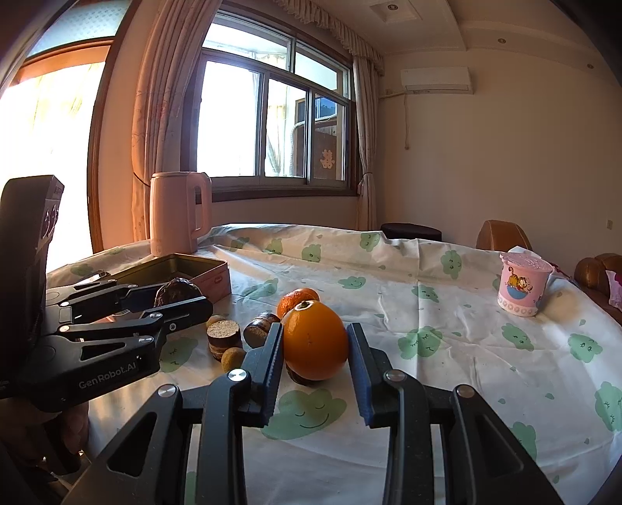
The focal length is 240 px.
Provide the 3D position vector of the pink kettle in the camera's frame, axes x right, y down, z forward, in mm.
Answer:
[-345, -96, 513]
